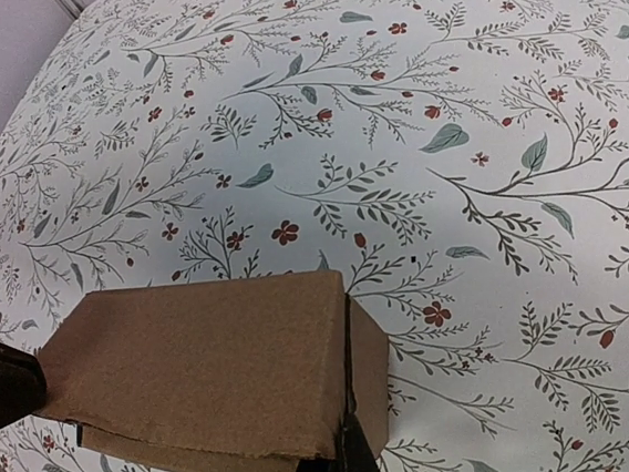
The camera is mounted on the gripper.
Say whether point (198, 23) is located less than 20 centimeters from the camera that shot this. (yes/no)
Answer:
No
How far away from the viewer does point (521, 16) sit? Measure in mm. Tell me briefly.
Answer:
Seen from the camera, point (521, 16) lies at a depth of 257 millimeters.
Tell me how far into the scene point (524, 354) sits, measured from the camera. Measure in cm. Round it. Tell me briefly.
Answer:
The camera sees point (524, 354) at a depth of 17 centimeters.
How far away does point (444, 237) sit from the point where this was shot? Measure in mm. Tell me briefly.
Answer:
Point (444, 237) has a depth from the camera of 209 millimeters.
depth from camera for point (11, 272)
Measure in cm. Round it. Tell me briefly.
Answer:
Point (11, 272) sits 32 centimeters from the camera.
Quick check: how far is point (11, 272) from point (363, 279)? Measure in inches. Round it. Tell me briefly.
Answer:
The vector from point (11, 272) to point (363, 279) has a length of 15 inches.
